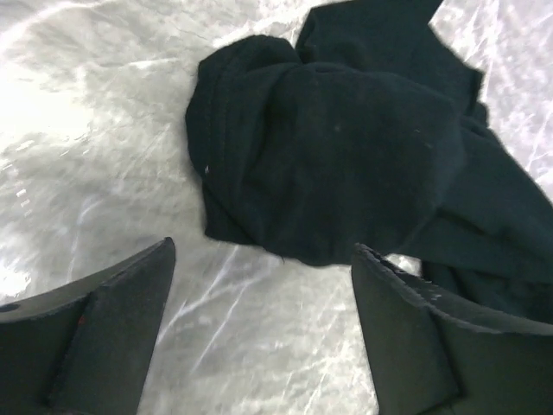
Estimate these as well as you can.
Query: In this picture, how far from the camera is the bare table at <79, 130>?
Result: Approx. 0.154 m.
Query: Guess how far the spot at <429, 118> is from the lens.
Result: Approx. 0.174 m.
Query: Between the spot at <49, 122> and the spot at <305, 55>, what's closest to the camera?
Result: The spot at <49, 122>.
